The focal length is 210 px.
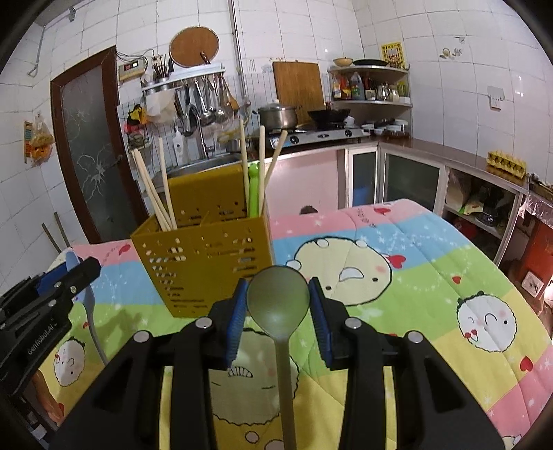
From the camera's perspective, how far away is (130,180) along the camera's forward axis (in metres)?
1.292

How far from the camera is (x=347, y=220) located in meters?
0.391

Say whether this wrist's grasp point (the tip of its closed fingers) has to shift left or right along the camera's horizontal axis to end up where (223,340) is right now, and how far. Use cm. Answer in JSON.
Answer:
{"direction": "left", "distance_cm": 2.2}

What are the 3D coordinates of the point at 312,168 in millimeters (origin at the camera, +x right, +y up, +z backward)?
(215, 360, -1270)

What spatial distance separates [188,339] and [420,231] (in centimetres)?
38.2

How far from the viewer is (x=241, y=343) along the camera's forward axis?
20.9cm

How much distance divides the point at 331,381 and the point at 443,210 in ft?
4.346

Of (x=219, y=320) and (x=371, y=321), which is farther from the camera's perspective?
(x=371, y=321)

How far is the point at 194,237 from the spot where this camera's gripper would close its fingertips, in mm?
108

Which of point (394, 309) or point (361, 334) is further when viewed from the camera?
point (394, 309)

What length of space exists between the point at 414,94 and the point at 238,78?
149.2cm

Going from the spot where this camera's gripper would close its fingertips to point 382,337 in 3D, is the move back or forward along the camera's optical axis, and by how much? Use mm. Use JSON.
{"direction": "back", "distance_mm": 59}

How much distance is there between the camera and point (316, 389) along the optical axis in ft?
0.504

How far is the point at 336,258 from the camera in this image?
30.7cm

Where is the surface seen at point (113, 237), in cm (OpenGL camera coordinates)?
(-137.5, -8.5, -139.8)

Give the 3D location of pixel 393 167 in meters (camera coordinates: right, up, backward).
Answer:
(0.818, 0.422, -1.294)

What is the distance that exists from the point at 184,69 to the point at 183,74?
0.049m

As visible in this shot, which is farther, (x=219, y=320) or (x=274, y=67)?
(x=274, y=67)

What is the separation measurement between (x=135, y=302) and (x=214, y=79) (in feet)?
4.940

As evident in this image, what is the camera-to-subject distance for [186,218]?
266 mm

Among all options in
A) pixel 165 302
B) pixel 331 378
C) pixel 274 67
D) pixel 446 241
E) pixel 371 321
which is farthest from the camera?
pixel 274 67

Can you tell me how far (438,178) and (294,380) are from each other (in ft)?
4.290

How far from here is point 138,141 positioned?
1.063 meters

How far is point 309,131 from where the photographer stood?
1252mm

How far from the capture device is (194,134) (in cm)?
132.6

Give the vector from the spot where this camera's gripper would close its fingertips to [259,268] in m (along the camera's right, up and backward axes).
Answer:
(-0.020, -0.005, -0.085)

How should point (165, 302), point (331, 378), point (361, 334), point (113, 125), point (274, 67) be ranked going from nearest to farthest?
1. point (361, 334)
2. point (331, 378)
3. point (165, 302)
4. point (113, 125)
5. point (274, 67)
